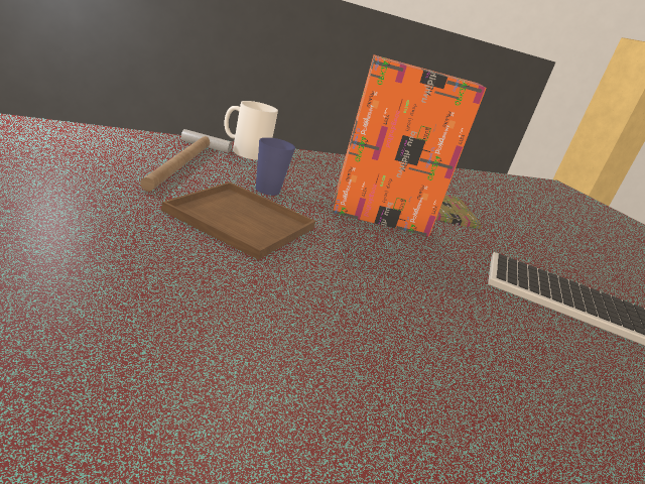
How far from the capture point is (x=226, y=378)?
1.582 ft

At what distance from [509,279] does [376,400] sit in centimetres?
42.7

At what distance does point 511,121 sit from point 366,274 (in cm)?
138.5

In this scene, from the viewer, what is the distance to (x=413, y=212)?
93.4 centimetres

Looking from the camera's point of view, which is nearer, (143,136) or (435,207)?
(435,207)

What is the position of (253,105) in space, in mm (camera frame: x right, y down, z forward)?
(-164, -324, 1134)

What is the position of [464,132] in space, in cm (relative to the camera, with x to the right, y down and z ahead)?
(25.5, -19.7, 86.3)

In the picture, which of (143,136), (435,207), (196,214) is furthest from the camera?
(143,136)

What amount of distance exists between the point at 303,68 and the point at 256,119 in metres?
0.440

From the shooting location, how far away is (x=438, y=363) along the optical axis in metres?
0.592

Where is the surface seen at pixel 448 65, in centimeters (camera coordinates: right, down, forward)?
(42.7, -59.7, 161.6)

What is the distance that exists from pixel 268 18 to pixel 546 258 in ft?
3.117

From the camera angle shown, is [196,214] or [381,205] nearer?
[196,214]

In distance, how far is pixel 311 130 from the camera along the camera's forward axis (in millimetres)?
1536

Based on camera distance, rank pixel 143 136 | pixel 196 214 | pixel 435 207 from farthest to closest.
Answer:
pixel 143 136, pixel 435 207, pixel 196 214

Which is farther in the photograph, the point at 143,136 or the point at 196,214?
the point at 143,136

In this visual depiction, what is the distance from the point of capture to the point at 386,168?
0.898m

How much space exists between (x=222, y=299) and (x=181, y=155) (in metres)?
0.451

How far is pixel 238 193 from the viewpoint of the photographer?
2.964ft

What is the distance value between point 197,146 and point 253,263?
17.15 inches

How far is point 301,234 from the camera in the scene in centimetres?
81.6

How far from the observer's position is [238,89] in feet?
4.527

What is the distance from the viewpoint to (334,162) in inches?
49.27
